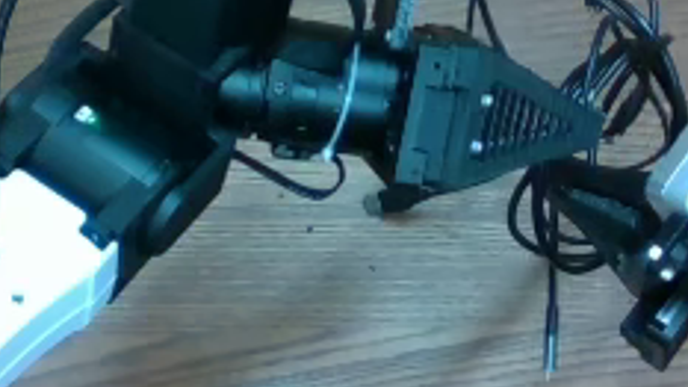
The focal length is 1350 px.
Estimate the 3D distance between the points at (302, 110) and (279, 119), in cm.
1.1
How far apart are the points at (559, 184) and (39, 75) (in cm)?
27.0
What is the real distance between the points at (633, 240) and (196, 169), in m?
0.22
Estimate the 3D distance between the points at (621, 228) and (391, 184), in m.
0.14
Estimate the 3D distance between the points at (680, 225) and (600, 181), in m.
0.05
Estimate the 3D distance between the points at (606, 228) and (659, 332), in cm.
5.6
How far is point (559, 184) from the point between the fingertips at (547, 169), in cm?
1.8
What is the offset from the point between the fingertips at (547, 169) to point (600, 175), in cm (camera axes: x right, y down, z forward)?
2.0, 0.2, -2.7
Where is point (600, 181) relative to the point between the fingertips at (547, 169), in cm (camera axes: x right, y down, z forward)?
1.9, 0.5, -2.9
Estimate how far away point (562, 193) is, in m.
0.66
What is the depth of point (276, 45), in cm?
56.6
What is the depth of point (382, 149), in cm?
58.2
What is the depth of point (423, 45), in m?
0.54
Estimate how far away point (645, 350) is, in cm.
65.2
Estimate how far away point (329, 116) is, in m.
0.57
